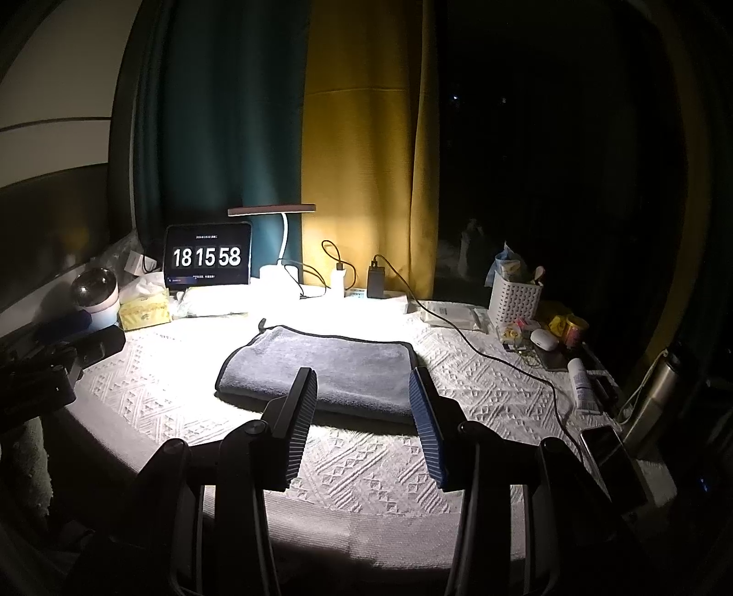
How much more distant from the viewpoint is the spot at x=415, y=161 than the spot at x=285, y=498 (millimeters)? Tell me briefly.
Answer:
The difference in camera distance, the spot at x=415, y=161 minus the spot at x=285, y=498, is 288 mm.
How much more distant from the viewpoint is the spot at x=173, y=274 than the spot at x=402, y=385 (millimeters)? Tell me briefly.
Answer:
The difference in camera distance, the spot at x=173, y=274 minus the spot at x=402, y=385, is 213 mm.
How much more distant from the viewpoint is the spot at x=431, y=320 than the spot at x=434, y=364 (millimeters)? Tell me briefly.
Answer:
The difference in camera distance, the spot at x=431, y=320 minus the spot at x=434, y=364, is 123 mm.
Find the distance between the spot at x=396, y=128 and the camera. Give it in millimeters. Tell me briefly.
Answer:
The distance from the camera to the spot at x=396, y=128 is 505 mm.
